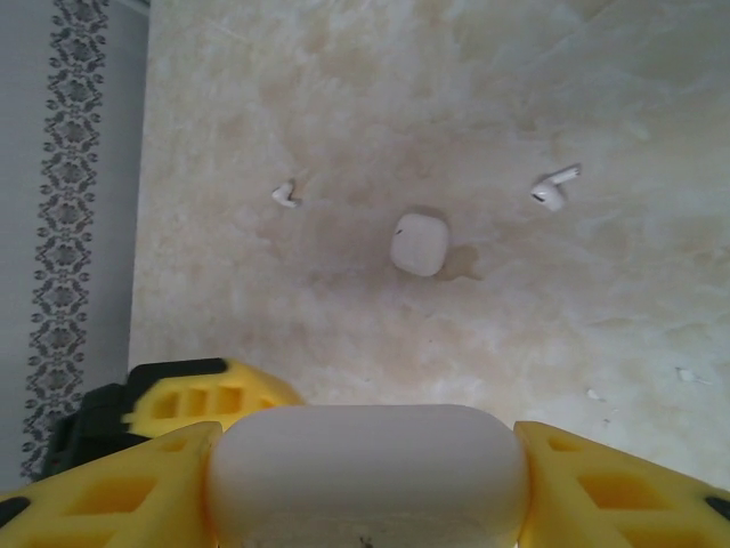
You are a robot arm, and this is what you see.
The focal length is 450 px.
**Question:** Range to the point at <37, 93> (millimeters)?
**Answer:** 612

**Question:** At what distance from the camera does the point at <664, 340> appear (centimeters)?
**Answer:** 26.0

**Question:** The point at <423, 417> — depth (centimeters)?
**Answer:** 7.5

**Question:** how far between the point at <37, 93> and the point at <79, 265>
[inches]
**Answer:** 9.6

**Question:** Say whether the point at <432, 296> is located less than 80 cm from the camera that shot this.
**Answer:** yes

